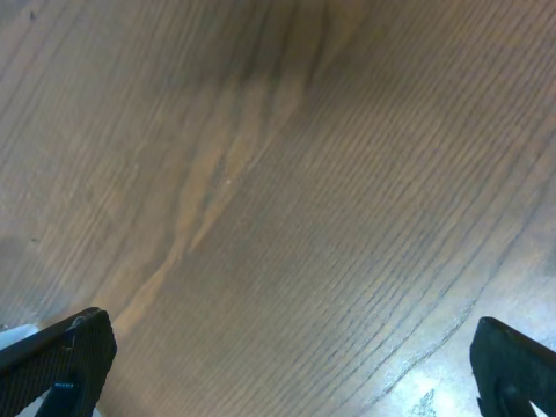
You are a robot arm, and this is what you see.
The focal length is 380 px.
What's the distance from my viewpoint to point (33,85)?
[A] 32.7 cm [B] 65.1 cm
A

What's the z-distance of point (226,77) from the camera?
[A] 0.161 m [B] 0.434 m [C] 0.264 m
C

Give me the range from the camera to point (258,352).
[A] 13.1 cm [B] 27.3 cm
B

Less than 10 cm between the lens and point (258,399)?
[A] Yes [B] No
B

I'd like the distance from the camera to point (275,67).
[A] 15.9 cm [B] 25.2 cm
B

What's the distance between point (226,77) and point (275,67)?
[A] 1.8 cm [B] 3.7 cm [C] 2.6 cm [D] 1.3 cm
B

